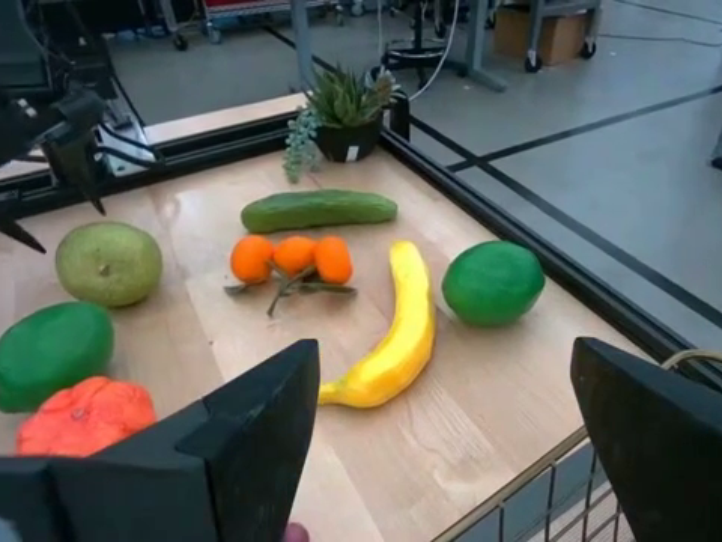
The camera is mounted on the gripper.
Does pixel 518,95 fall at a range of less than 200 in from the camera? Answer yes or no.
Yes
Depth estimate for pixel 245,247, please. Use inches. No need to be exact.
18 in
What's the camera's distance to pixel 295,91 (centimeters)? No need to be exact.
308 cm
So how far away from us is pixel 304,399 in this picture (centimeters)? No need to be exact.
9 cm
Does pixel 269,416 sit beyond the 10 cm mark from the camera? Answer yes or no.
No
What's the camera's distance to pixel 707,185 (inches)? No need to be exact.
82 in
